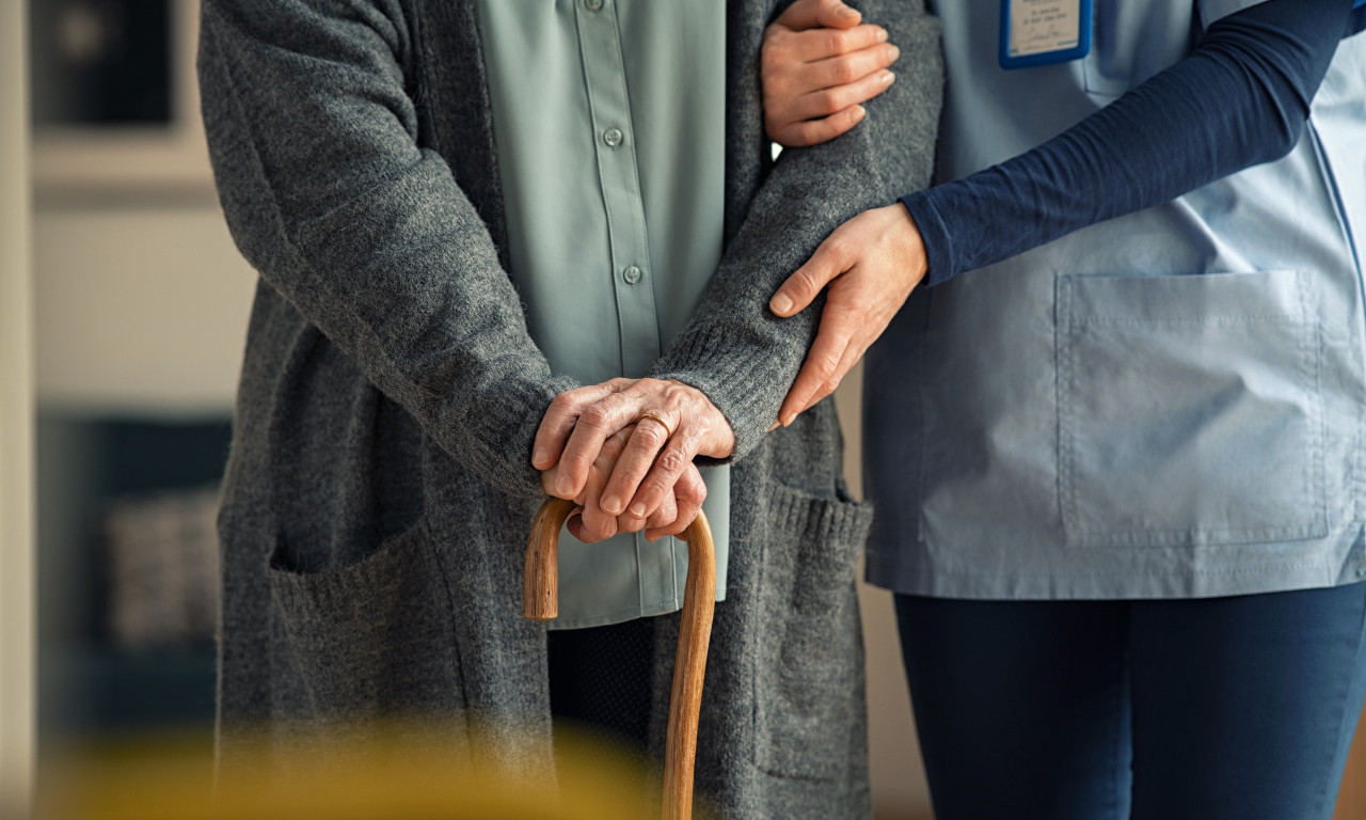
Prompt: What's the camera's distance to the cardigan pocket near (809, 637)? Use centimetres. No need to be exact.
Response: approx. 111 cm

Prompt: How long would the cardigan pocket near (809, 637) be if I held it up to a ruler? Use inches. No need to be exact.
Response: approx. 7 in

